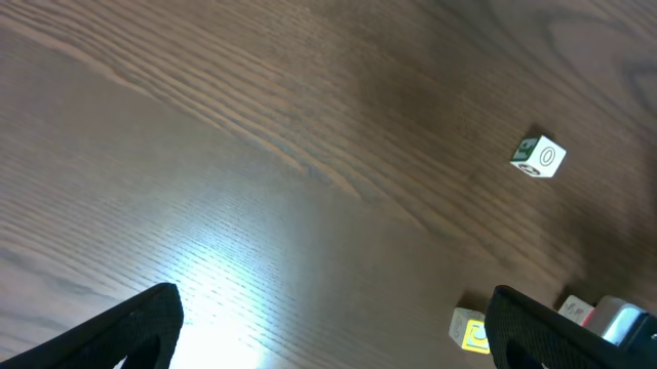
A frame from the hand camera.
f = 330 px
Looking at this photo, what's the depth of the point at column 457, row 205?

0.342 m

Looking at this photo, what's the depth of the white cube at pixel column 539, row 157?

0.317 m

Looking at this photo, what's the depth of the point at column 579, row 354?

0.061 m

